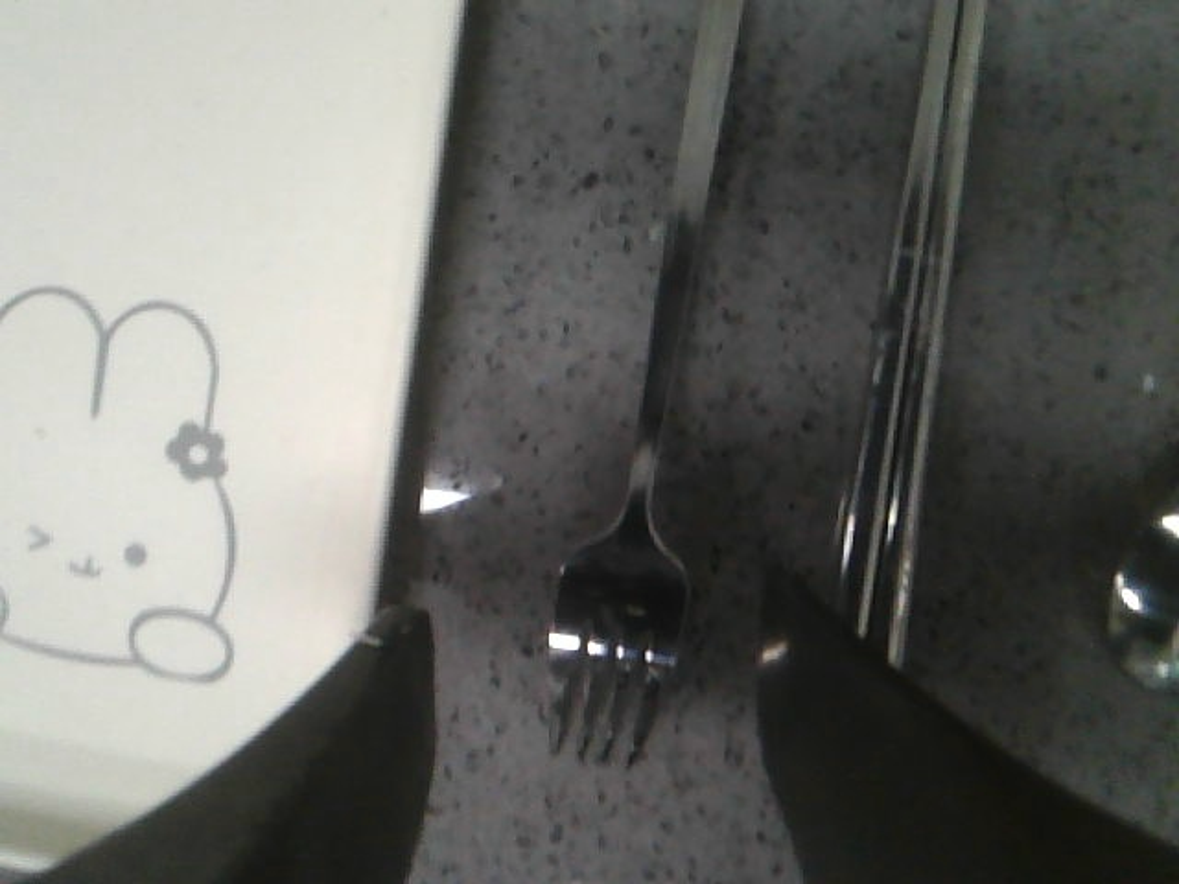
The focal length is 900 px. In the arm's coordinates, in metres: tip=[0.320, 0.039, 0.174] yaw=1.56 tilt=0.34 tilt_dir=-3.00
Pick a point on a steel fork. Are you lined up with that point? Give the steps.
Steel fork: at (619, 612)
Where the gripper would land: (621, 576)
Error right in the image ≈ 0.000 m
Error up in the image ≈ -0.007 m
Image right, in the arm's axes = (cos(yaw), sin(yaw)) = (cos(1.56), sin(1.56)) = (0.011, 1.000)
Image up, in the arm's axes = (-sin(yaw), cos(yaw)) = (-1.000, 0.011)
Move = error right × image right + error up × image up = 0.000 × (0.011, 1.000) + (-0.007) × (-1.000, 0.011) = (0.007, 0.000) m
Goal = tip + move = (0.320, 0.039) + (0.007, 0.000) = (0.327, 0.039) m
Length of the move = √(0.007² + 0.000²) = 0.007 m
Lined up (within 0.02 m)? 0.007 < 0.02, so yes
